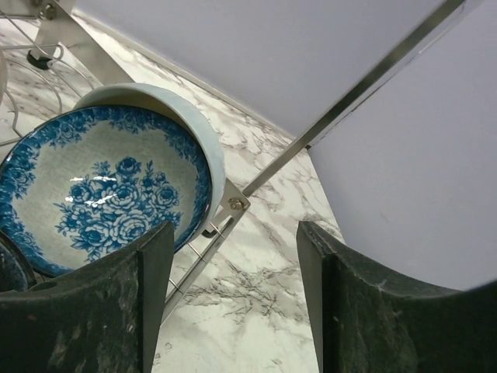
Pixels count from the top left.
How much reach is still needed along the approach axis to get level with the white bowl at (163, 101)? Reply in plain English.
Answer:
Around 2.9 inches to go.
In 3D, how far are the fingertips from the blue-patterned bowl at (101, 174)? Reply in plain English.
Answer:
approx 4.9 inches
